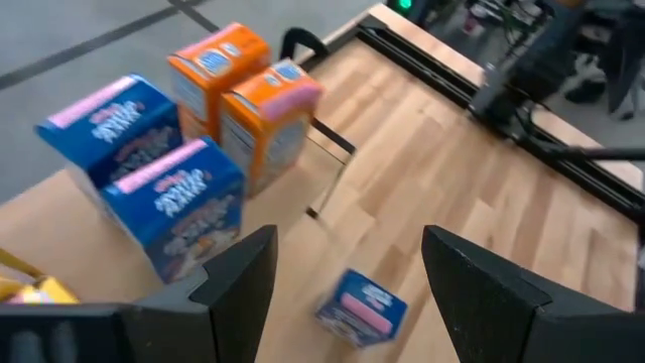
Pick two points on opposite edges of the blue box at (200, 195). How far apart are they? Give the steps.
True size ≈ 7.0 cm
Endpoints: (134, 238), (240, 170)
Size in the image = √((240 − 134)² + (238 − 170)²) = 126 px
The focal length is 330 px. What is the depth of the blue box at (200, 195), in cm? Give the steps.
Distance from the camera = focal length × true size / size in the image = 330 × 7.0 / 126 = 18.3 cm
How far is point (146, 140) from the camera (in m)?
0.222
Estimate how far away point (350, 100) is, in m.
0.654
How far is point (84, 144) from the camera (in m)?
0.192
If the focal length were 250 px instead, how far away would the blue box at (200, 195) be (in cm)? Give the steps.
Distance from the camera = focal length × true size / size in the image = 250 × 7.0 / 126 = 13.9 cm
